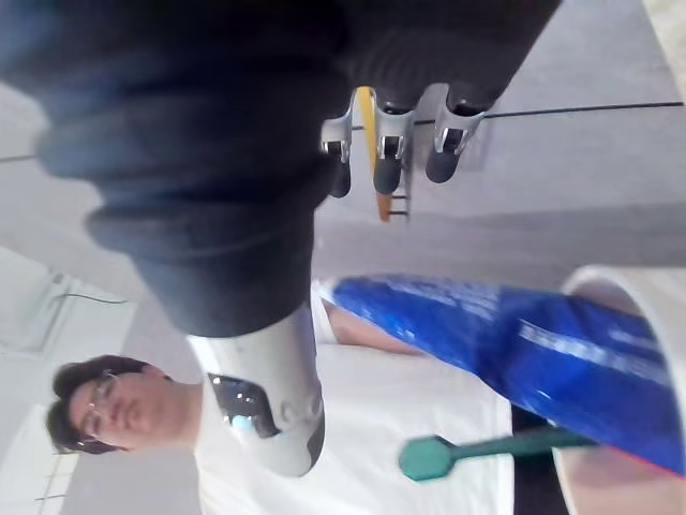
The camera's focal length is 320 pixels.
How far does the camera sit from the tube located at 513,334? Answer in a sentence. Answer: From the viewpoint of this photo, the tube located at 513,334 is 12.5 cm away.
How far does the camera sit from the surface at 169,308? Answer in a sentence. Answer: From the viewpoint of this photo, the surface at 169,308 is 7.6 cm away.
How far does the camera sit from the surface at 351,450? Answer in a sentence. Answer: From the viewpoint of this photo, the surface at 351,450 is 50.5 cm away.
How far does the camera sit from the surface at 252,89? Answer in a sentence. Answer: From the viewpoint of this photo, the surface at 252,89 is 4.7 cm away.
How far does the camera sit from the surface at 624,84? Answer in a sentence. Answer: From the viewpoint of this photo, the surface at 624,84 is 38.9 cm away.
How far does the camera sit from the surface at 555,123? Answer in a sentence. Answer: From the viewpoint of this photo, the surface at 555,123 is 45.4 cm away.
